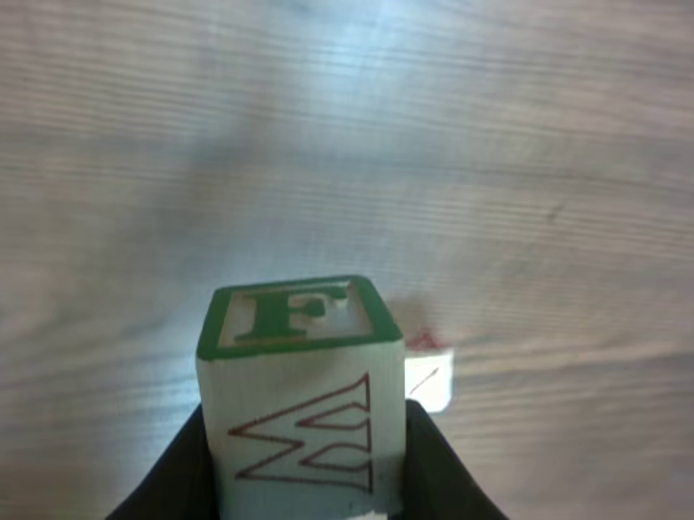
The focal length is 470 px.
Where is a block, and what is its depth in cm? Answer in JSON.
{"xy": [302, 341], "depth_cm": 7.3}
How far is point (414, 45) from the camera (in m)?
0.210
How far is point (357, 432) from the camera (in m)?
0.075
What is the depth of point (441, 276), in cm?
24.5
